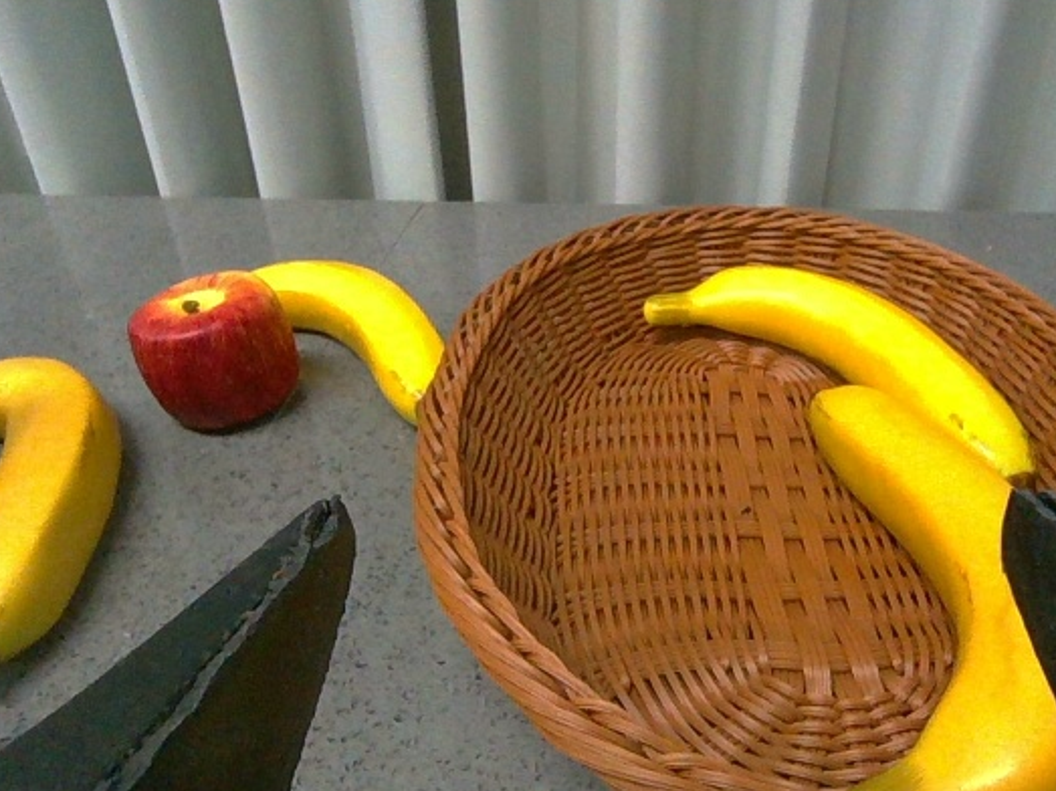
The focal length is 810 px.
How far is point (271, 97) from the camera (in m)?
0.613
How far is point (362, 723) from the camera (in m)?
0.247
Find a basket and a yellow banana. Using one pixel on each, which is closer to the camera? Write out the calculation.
Basket: pixel (649, 555), depth ≈ 29.2 cm
Yellow banana: pixel (822, 315), depth ≈ 38.3 cm
Compare the depths: 29.2 < 38.3
Closer to the camera: basket
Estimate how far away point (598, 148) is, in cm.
64.1
